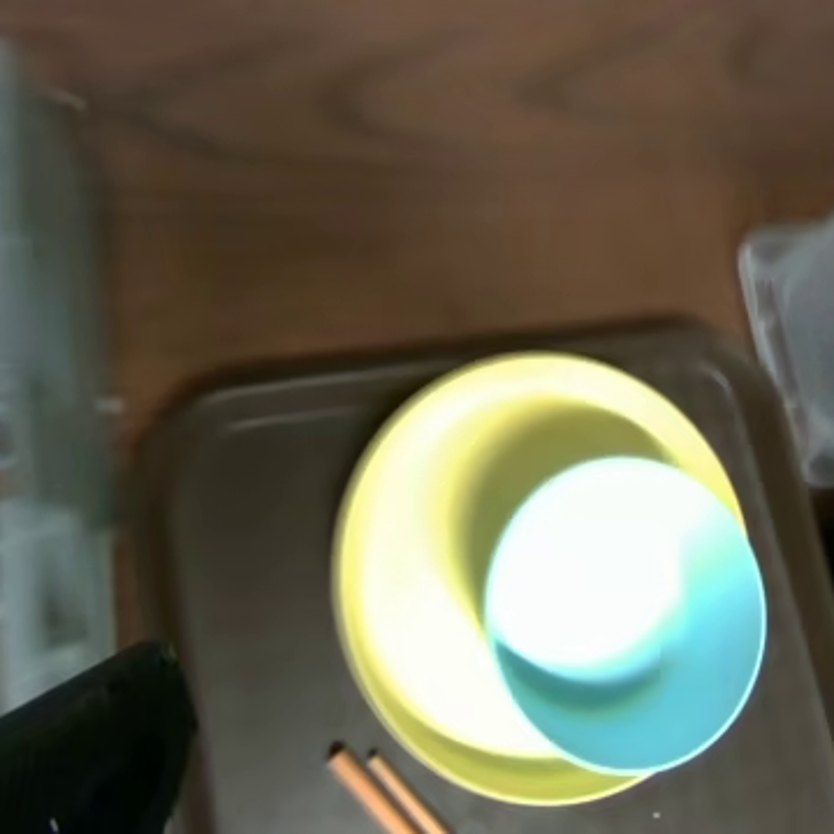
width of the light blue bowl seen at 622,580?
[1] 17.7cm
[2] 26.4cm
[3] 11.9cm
3
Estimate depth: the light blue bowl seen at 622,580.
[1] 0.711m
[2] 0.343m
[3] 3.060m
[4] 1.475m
2
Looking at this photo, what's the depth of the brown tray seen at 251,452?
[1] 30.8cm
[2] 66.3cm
1
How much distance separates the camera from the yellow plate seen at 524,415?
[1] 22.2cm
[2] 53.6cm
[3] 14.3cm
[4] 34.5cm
4
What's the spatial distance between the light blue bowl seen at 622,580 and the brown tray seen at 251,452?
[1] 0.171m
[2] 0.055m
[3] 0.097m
1
